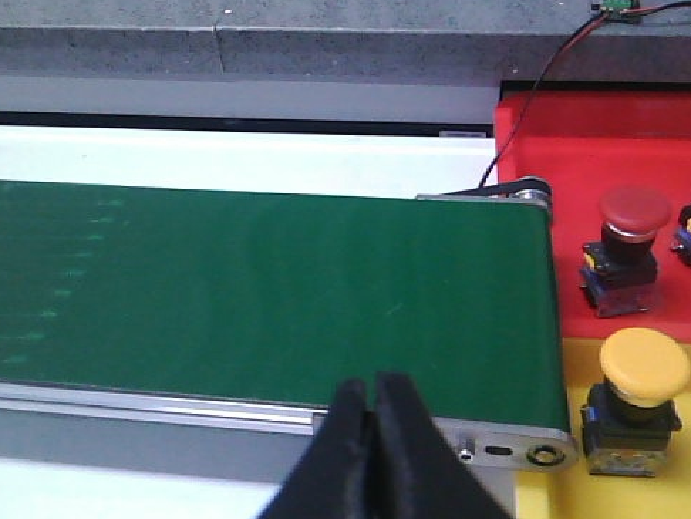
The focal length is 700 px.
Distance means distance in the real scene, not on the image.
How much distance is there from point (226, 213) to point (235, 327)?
0.090 meters

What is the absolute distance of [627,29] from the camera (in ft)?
1.637

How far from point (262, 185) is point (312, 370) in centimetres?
25.8

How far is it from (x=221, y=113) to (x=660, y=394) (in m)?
0.441

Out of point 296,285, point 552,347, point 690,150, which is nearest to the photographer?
point 552,347

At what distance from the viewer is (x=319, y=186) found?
55.3cm

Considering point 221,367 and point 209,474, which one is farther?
point 209,474

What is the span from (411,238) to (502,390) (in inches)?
4.39

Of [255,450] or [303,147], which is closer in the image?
[255,450]

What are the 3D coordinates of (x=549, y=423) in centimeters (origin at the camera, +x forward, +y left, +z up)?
(29.9, -8.7, -7.0)

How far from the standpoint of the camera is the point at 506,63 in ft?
1.728

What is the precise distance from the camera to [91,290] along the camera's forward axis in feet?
1.244

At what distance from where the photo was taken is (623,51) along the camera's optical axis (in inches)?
19.87

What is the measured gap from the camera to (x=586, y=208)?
50.5 centimetres

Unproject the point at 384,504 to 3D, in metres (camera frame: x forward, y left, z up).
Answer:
(0.091, -0.005, -0.031)

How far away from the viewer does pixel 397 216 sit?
16.09 inches

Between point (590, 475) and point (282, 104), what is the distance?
1.271ft

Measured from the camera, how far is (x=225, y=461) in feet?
1.255

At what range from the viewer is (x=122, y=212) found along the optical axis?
1.395 feet

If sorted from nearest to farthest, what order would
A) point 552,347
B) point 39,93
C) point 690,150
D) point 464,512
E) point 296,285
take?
point 464,512, point 552,347, point 296,285, point 690,150, point 39,93

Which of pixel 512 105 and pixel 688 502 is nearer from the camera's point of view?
pixel 688 502

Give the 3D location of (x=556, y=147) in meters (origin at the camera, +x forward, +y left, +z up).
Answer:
(0.561, -0.171, 0.091)

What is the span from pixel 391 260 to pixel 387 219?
1.37 inches
